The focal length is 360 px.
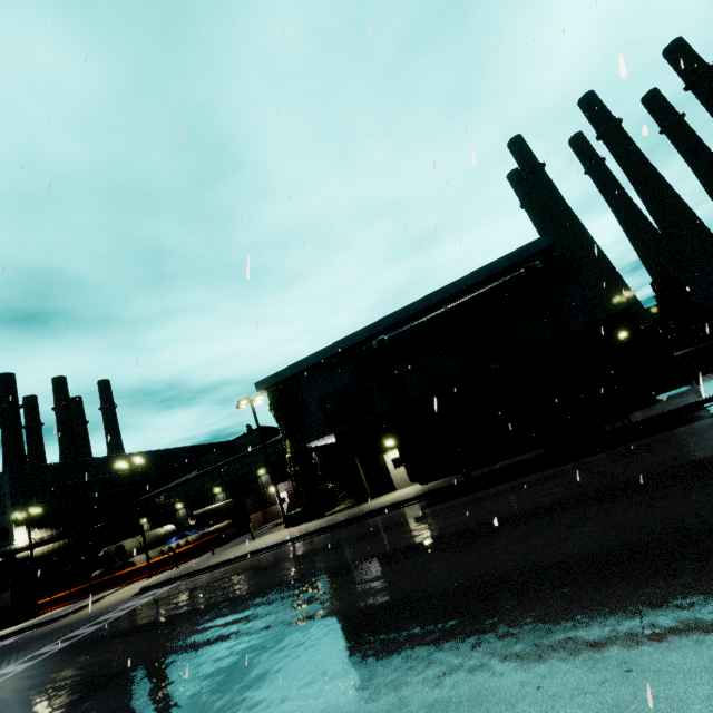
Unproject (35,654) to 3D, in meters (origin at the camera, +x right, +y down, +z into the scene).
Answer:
(-15.12, 14.02, 16.77)

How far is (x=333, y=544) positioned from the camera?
15.5 meters

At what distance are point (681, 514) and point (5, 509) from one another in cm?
5532

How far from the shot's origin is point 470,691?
4.16 m

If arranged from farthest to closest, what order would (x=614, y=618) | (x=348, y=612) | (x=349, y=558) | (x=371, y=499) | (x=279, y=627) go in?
(x=371, y=499)
(x=349, y=558)
(x=279, y=627)
(x=348, y=612)
(x=614, y=618)

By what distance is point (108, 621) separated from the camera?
18.1 metres

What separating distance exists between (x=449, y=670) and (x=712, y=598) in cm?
323

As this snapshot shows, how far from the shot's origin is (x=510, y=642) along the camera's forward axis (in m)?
4.73

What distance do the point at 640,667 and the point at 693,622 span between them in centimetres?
91

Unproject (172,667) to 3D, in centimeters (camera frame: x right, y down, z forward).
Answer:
(-438, 739, 846)

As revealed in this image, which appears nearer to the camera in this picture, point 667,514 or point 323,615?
point 667,514

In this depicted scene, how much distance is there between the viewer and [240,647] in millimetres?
8078

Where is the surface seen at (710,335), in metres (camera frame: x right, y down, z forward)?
(28.00, -1.63, 28.22)

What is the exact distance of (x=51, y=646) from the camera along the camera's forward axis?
673 inches

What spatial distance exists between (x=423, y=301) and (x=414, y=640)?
19314mm

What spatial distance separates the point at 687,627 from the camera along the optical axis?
12.7 ft

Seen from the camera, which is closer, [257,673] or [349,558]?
[257,673]

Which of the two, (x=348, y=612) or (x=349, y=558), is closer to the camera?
(x=348, y=612)

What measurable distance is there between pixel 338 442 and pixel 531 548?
18.0m

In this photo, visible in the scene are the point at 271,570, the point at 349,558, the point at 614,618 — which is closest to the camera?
the point at 614,618

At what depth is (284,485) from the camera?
3862 cm

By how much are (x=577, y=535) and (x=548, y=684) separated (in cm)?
408

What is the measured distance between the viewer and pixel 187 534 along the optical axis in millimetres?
36031
